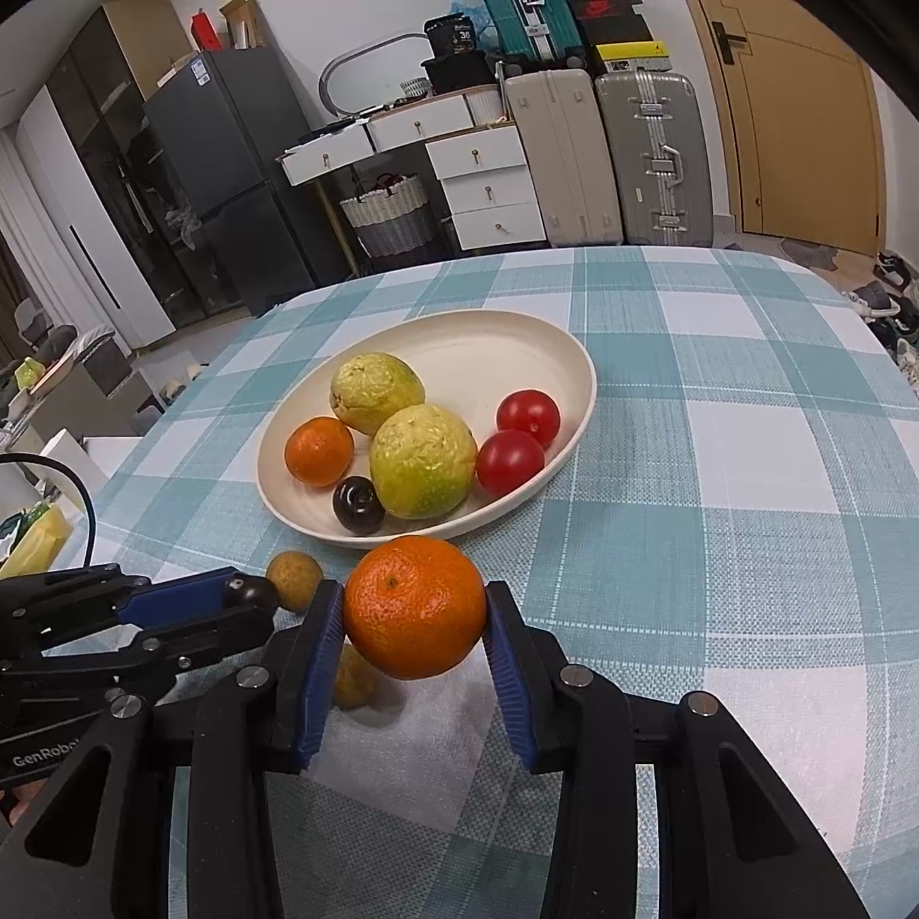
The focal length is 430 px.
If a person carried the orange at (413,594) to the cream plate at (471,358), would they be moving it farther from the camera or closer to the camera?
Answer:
farther
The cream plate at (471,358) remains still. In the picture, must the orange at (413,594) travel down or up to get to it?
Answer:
up
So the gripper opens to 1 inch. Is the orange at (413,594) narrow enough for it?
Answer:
no
